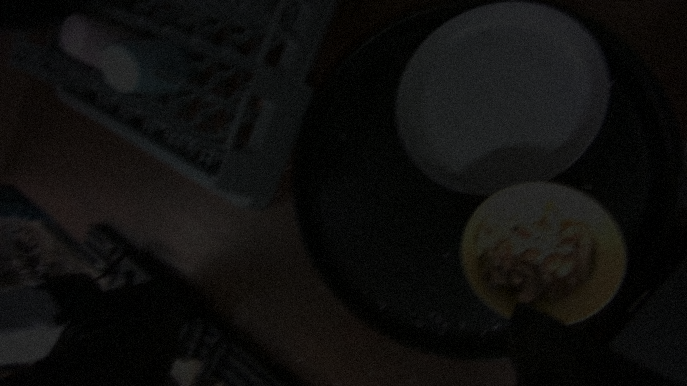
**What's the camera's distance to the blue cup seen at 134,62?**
Around 42.3 cm.

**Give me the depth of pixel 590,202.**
It's roughly 27.9 cm from the lens.

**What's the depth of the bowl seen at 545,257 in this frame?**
Maybe 31.2 cm.

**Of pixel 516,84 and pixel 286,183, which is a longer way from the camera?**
Probably pixel 286,183.

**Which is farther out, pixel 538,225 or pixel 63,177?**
Pixel 63,177, by depth.

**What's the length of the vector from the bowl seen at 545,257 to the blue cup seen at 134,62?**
roughly 50.1 cm

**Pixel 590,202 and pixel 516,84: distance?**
I get 13.6 cm.

